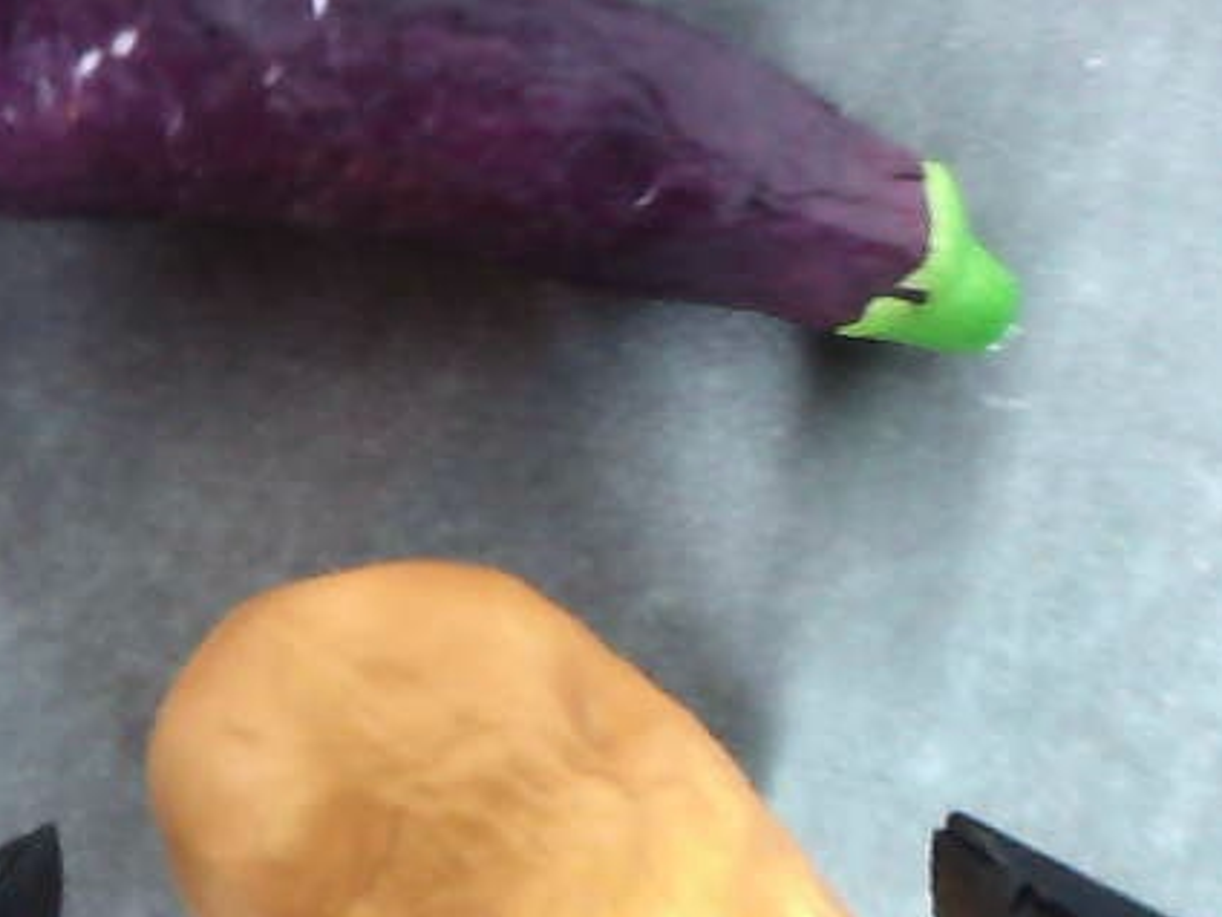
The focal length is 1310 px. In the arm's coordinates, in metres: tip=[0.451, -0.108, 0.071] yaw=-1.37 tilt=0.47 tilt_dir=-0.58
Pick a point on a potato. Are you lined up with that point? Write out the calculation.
Potato: at (523, 904)
Where the gripper would land: (499, 864)
Offset right in the image ≈ 0.001 m
Offset up in the image ≈ -0.003 m
Image right, in the arm's axes = (cos(yaw), sin(yaw)) = (cos(-1.37), sin(-1.37)) = (0.199, -0.980)
Image up, in the arm's axes = (-sin(yaw), cos(yaw)) = (0.980, 0.199)
Move = offset right · image right + offset up · image up = 0.001 · (0.199, -0.980) + (-0.003) · (0.980, 0.199) = (-0.003, -0.002) m
Target = tip + move = (0.451, -0.108) + (-0.003, -0.002) = (0.448, -0.110) m
Distance to move = √((-0.003)² + (-0.002)²) = 0.004 m
Lined up (within 0.02 m)? 0.004 < 0.02, so yes
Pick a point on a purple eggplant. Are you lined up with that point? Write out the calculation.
Purple eggplant: at (275, 96)
Where the gripper would land: (499, 864)
Offset right in the image ≈ -0.019 m
Offset up in the image ≈ 0.079 m
Image right, in the arm's axes = (cos(yaw), sin(yaw)) = (cos(-1.37), sin(-1.37)) = (0.199, -0.980)
Image up, in the arm's axes = (-sin(yaw), cos(yaw)) = (0.980, 0.199)
Move = offset right · image right + offset up · image up = -0.019 · (0.199, -0.980) + 0.079 · (0.980, 0.199) = (0.074, 0.034) m
Target = tip + move = (0.451, -0.108) + (0.074, 0.034) = (0.525, -0.074) m
Distance to move = √(0.074² + 0.034²) = 0.081 m
Lined up (within 0.02 m)? 0.081 ≥ 0.02, so no
